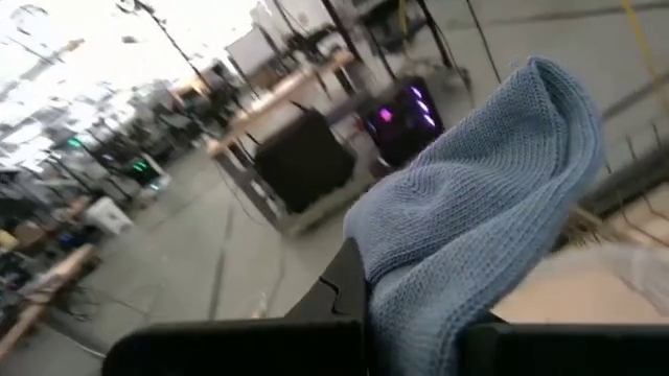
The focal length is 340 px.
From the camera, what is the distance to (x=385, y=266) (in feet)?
0.274

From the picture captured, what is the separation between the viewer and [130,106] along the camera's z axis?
3974 mm

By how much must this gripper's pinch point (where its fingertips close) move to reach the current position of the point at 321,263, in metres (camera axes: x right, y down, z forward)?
(-0.103, 0.411, 1.906)

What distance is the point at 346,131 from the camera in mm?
2683

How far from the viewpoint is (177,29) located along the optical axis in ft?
12.072

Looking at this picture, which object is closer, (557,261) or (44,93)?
(557,261)

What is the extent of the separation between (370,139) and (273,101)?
29.92 inches

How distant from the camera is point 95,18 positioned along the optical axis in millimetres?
3557

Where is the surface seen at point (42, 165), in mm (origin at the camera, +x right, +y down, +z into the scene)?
(-3365, -297, 3822)

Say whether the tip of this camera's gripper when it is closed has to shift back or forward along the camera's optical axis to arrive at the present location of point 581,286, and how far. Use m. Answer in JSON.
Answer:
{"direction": "forward", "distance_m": 0.218}

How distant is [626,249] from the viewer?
332 mm

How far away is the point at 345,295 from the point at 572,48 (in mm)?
3271

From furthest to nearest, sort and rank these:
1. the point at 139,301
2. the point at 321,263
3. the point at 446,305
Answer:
1. the point at 139,301
2. the point at 321,263
3. the point at 446,305

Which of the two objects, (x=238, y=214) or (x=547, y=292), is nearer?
(x=547, y=292)

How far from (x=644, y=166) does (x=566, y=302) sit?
193 mm

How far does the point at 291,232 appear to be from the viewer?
7.725ft

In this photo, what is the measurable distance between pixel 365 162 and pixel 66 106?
11.881ft

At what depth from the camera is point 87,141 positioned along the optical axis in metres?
3.989

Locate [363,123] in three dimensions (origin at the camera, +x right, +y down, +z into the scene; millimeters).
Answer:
(182, -473, 2368)

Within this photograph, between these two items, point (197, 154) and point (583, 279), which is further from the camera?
point (197, 154)

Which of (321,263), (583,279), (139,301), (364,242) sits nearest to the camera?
(364,242)

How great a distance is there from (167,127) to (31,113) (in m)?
1.382

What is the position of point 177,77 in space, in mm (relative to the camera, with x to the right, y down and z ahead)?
(-1873, -1333, 3938)

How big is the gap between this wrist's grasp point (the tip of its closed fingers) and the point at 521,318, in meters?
0.305

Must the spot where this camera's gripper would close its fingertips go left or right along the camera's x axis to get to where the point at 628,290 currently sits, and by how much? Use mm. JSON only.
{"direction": "right", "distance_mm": 254}

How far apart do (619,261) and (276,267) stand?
208.7 cm

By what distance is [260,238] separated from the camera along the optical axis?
2723 millimetres
